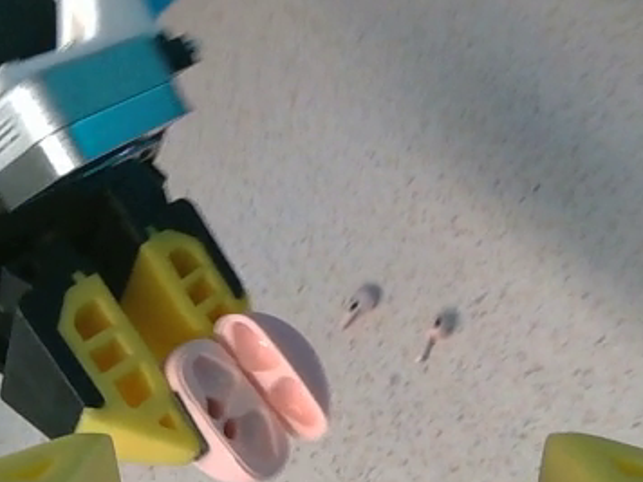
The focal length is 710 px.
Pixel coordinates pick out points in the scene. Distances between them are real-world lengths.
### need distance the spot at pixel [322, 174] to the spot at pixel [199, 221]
30.5 cm

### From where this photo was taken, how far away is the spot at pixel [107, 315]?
20.6 cm

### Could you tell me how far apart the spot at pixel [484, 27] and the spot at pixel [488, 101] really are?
7.0 cm

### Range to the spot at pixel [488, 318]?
43.9 cm

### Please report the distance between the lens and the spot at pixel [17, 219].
20.3 cm

